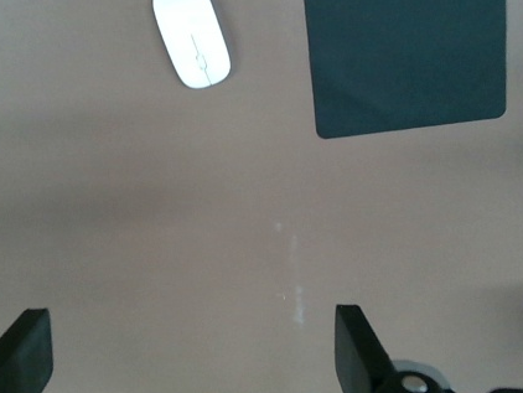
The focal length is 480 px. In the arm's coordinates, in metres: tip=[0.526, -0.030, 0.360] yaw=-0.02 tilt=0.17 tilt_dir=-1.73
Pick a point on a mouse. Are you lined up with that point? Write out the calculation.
Mouse: pixel (185, 11)
Going straight down, the gripper lands at: (223, 106)
Gap right in the image ≈ -0.036 m
Gap up in the image ≈ 0.100 m
Image right, in the arm's axes = (cos(yaw), sin(yaw)) = (cos(-0.02), sin(-0.02)) = (1.000, -0.020)
Image up, in the arm's axes = (-sin(yaw), cos(yaw)) = (0.020, 1.000)
Move = gap right × image right + gap up × image up = -0.036 × (1.000, -0.020) + 0.100 × (0.020, 1.000) = (-0.034, 0.101) m
Target = tip + move = (0.526, -0.030) + (-0.034, 0.101) = (0.492, 0.071) m
Length of the move = √((-0.034)² + 0.101²) = 0.107 m
Lined up (within 0.02 m)? 0.107 ≥ 0.02, so no
